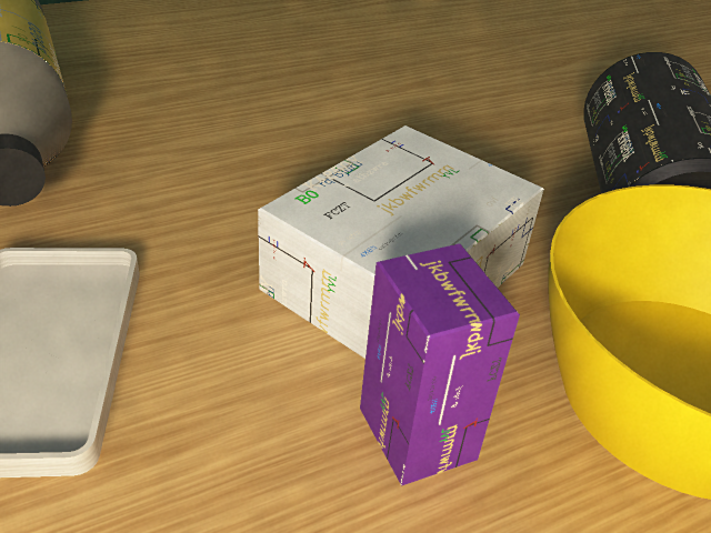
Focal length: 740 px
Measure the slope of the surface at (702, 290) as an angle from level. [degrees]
68
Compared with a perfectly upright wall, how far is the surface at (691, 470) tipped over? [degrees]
20
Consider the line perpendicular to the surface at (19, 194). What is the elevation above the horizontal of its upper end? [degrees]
0
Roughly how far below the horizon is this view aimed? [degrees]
40
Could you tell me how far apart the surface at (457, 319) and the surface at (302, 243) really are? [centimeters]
10
